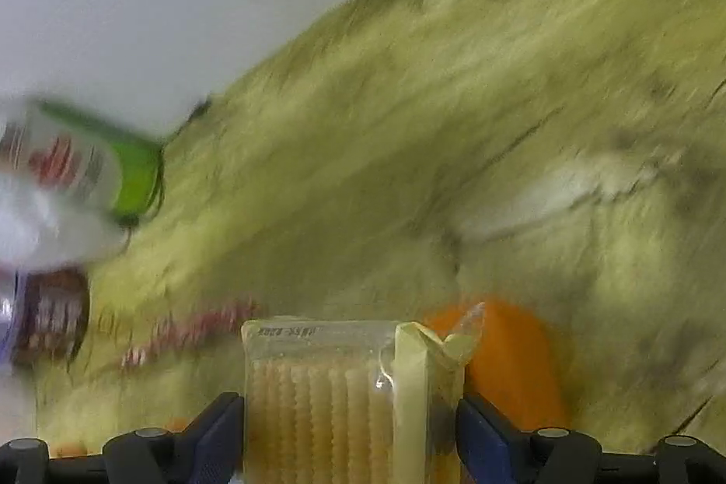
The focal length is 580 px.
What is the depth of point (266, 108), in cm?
41.1
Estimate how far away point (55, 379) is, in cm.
55.0
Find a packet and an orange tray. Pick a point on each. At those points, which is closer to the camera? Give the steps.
Packet: at (326, 460), depth ≈ 11.6 cm
Orange tray: at (512, 366), depth ≈ 19.9 cm
Depths: 11.6 < 19.9
Closer: packet
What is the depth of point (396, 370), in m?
0.115
